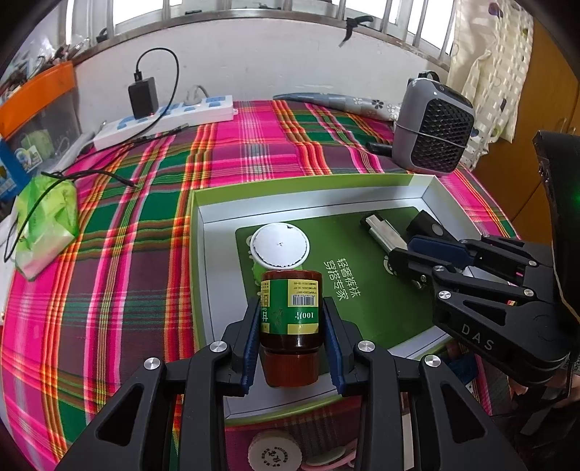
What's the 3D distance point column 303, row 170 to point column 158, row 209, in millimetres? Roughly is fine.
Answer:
about 151 mm
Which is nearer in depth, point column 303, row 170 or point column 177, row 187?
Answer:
point column 177, row 187
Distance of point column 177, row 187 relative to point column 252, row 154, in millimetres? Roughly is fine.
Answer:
about 91 mm
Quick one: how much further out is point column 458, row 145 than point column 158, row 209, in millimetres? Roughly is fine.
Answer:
about 32 mm
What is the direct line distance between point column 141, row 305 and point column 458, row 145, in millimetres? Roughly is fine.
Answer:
about 379 mm
